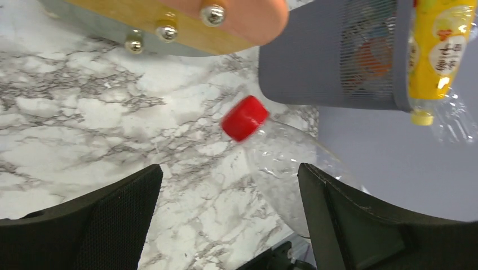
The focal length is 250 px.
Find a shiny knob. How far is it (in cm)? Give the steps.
Location: (213, 12)
Endpoints: (200, 15), (225, 15)
Size in pixels = 225 - 200 = 25 px
Real size ≈ 2.0 cm
Distance from the camera = focal length × real size / size in pixels = 250 × 2.0 / 25 = 20.0 cm
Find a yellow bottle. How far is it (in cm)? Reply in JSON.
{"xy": [443, 16], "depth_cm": 32.6}
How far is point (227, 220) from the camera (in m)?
0.535
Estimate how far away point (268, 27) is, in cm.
25.2
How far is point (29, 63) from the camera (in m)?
0.279
